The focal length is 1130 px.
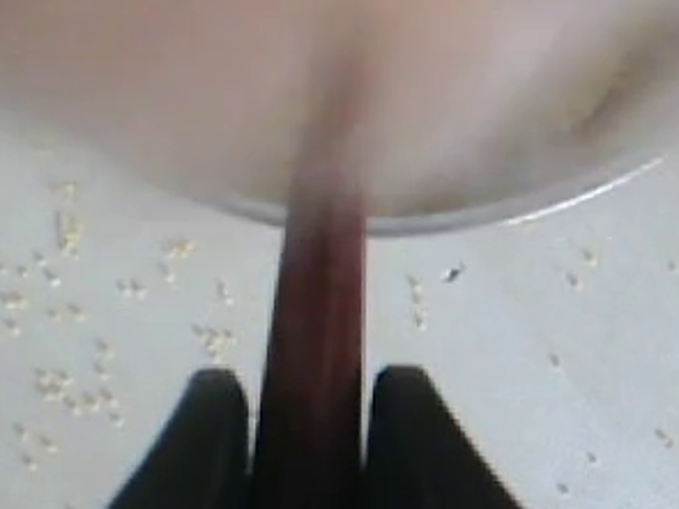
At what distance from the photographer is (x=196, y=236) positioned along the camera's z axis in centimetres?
21.6

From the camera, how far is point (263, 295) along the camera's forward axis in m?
0.224

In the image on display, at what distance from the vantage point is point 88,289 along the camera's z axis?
8.46 inches

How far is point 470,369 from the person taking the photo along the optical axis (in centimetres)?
24.3

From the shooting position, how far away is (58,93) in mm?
199

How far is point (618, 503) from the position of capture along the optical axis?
0.266 m

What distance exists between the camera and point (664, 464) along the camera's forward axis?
0.265 metres

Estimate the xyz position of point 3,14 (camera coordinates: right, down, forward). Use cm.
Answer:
(-5.8, -4.1, 19.0)

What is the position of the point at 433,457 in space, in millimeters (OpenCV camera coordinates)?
(8, 17, 98)

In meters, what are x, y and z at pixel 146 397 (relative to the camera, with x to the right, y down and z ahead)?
(-0.038, 0.028, 0.227)

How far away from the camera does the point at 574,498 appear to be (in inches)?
10.34

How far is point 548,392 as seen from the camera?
0.819 ft
